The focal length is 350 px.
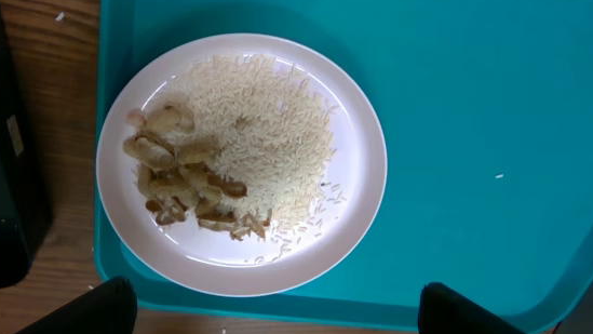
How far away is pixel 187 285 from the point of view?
0.251 m

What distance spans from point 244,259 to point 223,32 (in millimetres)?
163

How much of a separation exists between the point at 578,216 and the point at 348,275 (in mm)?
199

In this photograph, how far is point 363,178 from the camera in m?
0.250

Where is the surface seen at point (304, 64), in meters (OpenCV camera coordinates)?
(0.004, -0.062, 0.213)

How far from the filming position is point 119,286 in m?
0.084

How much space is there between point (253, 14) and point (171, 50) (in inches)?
2.05

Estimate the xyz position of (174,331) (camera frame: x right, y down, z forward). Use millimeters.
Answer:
(-106, 142, 296)

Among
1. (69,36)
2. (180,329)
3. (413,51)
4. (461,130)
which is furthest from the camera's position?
(180,329)

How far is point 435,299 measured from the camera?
8.8cm

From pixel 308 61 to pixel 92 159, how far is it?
156 millimetres

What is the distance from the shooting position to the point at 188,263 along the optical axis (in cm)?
25.7

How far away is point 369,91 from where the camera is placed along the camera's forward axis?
0.233 meters

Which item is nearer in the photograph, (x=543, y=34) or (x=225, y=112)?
(x=225, y=112)

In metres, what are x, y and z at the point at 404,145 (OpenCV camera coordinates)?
(0.076, -0.015, 0.252)

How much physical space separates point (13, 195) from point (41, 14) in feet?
0.341

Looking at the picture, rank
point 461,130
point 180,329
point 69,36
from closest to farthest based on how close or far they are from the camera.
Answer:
1. point 69,36
2. point 461,130
3. point 180,329

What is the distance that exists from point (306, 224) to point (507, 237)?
6.88 inches

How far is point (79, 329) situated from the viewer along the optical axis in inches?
2.64

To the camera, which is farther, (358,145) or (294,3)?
(358,145)

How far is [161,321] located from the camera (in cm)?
29.0

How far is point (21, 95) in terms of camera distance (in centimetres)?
20.5
